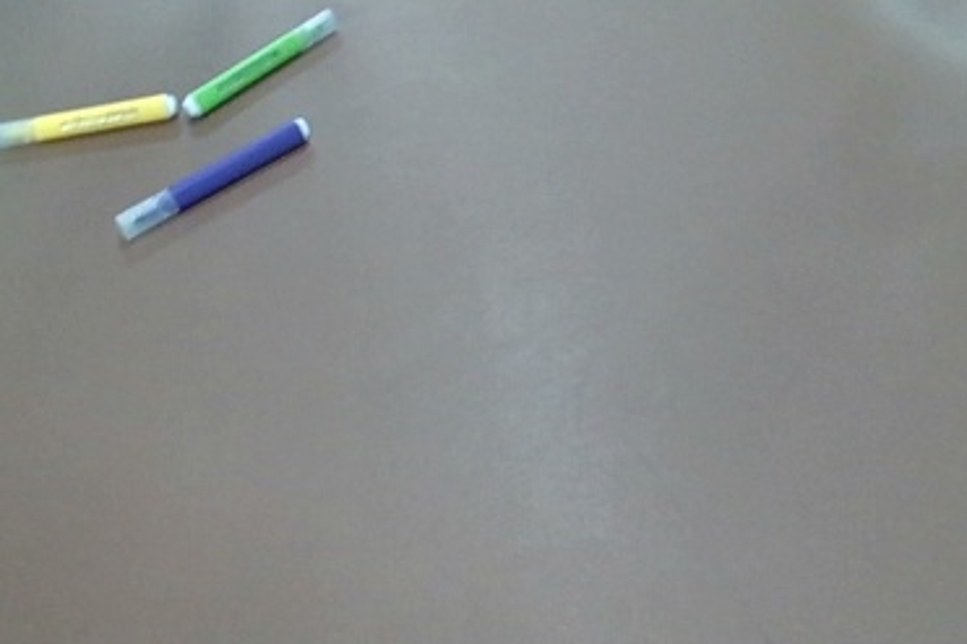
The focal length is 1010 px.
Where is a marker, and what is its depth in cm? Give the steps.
Location: (230, 168)
Endpoints: (121, 229), (308, 125)
Size in the image = √((308 − 121)² + (229 − 125)²) = 214 px
Actual size ≈ 13.0 cm
Depth = focal length × actual size / size in the image = 1010 × 13.0 / 214 = 61.4 cm
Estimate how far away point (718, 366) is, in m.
0.46
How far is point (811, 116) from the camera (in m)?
0.57
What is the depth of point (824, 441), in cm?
42.2
